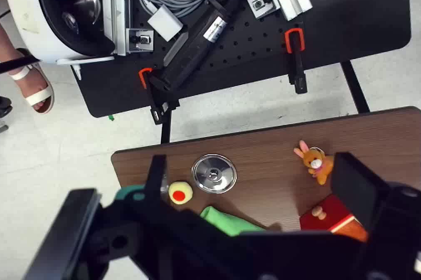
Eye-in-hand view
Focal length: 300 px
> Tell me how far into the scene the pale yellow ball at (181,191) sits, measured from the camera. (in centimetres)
66.5 centimetres
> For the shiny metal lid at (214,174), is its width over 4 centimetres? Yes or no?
Yes
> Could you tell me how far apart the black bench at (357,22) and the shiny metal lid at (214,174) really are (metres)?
0.390 metres
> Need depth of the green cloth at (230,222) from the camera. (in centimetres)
66.9 centimetres
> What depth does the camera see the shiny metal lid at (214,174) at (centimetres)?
66.2 centimetres
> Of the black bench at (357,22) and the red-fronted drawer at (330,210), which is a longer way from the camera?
The red-fronted drawer
